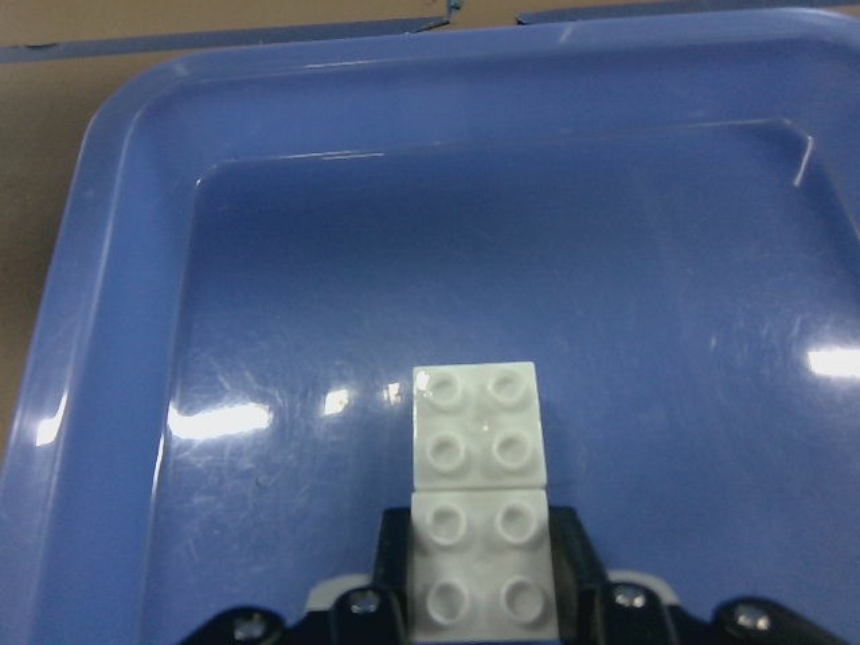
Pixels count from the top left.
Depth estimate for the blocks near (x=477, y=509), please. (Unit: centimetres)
about 14.5 centimeters

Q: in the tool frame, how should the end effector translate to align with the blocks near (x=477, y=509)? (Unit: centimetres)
left by 0.1 centimeters, then up by 1.6 centimeters

